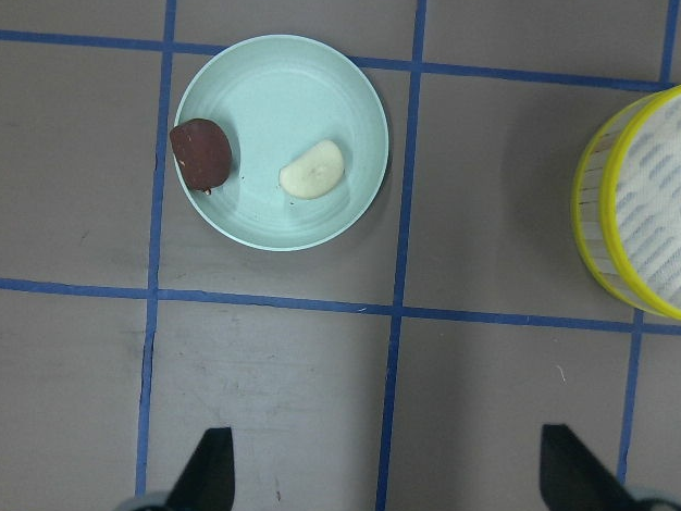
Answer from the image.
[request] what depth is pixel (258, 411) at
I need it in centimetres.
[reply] 50.2
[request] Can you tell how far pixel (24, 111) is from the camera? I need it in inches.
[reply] 19.3
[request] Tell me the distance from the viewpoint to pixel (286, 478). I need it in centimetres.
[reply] 50.4
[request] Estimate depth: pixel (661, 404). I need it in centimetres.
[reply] 50.1
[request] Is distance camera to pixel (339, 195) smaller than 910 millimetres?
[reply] yep
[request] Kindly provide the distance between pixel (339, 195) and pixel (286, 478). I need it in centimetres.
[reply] 28.8
